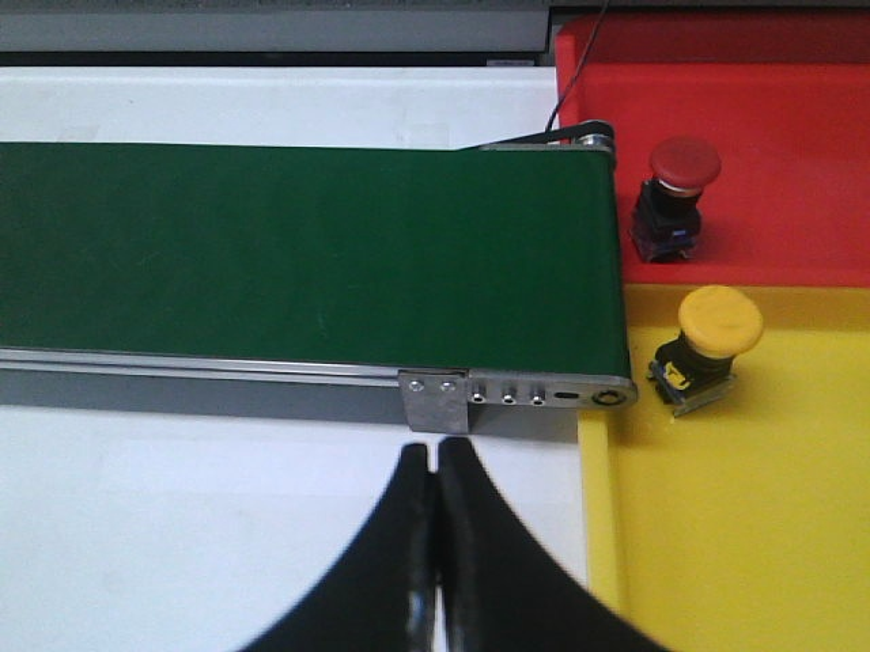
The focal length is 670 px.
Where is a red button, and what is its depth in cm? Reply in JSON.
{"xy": [684, 162], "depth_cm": 37.4}
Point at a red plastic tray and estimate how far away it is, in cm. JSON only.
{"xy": [768, 84], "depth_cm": 51.7}
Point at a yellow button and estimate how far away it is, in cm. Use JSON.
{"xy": [721, 319], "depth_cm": 31.7}
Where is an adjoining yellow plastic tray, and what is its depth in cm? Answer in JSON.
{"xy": [729, 508], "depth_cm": 34.3}
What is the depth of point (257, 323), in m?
0.341
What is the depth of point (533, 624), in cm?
6.4
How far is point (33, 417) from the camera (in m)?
0.398
